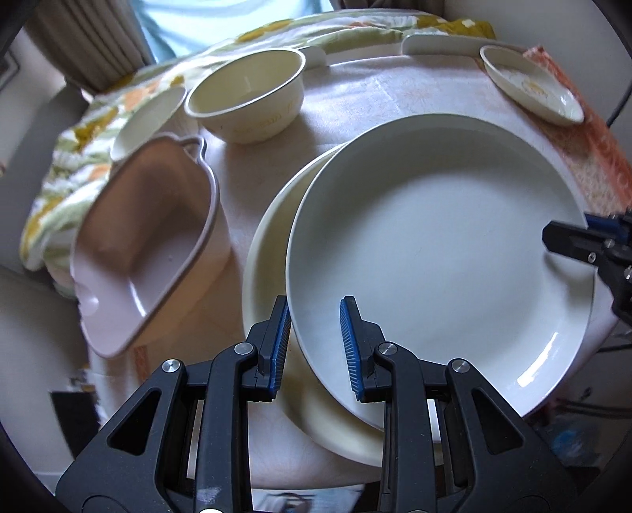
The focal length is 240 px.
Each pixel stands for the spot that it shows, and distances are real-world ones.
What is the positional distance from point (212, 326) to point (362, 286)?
10.4 centimetres

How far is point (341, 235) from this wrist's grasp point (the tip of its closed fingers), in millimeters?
40

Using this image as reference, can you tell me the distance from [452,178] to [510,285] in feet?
0.246

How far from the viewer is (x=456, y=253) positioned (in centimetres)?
12.1

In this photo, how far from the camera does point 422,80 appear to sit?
210mm

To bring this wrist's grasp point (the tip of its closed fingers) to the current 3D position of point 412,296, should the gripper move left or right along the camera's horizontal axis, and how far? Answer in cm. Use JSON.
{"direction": "right", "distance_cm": 5.1}

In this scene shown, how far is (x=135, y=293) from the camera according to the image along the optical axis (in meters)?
0.166

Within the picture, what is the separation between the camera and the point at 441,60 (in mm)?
221

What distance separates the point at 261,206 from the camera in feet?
0.585

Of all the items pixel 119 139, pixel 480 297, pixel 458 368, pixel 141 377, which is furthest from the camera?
pixel 119 139

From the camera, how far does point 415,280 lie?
0.123m

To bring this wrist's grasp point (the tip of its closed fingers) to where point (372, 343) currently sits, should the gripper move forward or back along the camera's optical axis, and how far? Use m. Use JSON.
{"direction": "back", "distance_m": 0.052}

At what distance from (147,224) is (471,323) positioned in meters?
0.260

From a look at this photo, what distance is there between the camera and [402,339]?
0.371 ft

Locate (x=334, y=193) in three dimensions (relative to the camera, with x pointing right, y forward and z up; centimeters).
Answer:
(1.0, 13.1, 2.6)

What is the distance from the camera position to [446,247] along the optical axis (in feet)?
0.407

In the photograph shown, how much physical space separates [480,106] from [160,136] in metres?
0.308

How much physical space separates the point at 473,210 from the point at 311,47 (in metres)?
0.242

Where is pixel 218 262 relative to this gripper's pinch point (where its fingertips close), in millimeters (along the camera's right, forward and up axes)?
(-57, 3, 22)

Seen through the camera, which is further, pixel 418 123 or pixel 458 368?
pixel 418 123

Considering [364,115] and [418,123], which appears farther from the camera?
[364,115]

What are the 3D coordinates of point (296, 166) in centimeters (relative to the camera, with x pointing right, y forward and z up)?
(-1.6, 18.7, 5.9)

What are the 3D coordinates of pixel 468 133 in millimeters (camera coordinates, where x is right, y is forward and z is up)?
(97, 122, 68)

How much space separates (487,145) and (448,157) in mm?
30

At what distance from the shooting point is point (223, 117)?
0.153 m

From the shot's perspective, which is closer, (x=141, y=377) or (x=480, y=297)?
(x=480, y=297)

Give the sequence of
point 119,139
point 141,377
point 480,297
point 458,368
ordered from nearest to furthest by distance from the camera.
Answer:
point 458,368 → point 480,297 → point 141,377 → point 119,139
